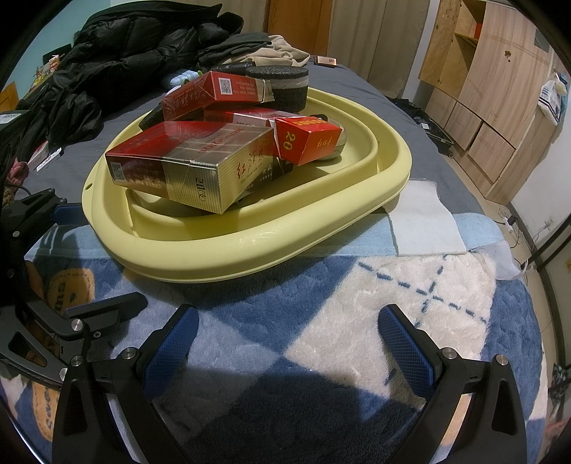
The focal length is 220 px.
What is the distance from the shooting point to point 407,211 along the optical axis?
144 mm

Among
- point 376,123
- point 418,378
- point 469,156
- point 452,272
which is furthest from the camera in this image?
point 469,156

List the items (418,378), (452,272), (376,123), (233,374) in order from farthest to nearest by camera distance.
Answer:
(376,123) → (452,272) → (233,374) → (418,378)

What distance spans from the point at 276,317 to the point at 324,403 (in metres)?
0.048

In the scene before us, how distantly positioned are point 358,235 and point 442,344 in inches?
3.26

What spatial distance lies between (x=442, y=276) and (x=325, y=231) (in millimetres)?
86

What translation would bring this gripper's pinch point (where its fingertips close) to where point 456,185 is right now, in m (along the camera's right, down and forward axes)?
(0.177, -0.099, 0.050)

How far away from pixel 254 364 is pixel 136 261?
0.228ft

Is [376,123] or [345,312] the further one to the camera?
[376,123]

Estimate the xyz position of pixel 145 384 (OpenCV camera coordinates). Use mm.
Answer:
(-48, 47, 52)

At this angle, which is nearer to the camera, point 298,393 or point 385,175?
point 298,393

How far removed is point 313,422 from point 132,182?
147mm

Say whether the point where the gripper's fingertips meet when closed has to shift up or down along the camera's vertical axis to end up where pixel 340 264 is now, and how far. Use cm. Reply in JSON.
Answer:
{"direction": "up", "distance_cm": 2.6}

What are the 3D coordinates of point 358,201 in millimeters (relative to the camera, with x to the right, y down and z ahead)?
(34, -21, 103)

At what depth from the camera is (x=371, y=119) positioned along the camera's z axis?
0.575 feet

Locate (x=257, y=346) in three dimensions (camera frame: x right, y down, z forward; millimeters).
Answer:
(-14, 47, 94)

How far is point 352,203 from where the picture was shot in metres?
0.101

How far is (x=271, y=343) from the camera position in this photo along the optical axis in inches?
3.73

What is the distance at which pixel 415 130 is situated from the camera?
0.259 meters

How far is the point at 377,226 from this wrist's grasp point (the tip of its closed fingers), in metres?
0.074

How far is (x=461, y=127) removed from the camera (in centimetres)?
118.0

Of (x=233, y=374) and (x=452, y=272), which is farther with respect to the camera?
(x=452, y=272)

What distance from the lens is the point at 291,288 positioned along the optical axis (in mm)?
110

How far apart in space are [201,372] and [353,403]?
0.232ft

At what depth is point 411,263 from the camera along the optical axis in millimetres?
118

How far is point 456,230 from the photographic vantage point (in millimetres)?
137

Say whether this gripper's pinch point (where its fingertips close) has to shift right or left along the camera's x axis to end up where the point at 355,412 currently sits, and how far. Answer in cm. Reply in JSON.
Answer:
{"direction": "right", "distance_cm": 2.9}
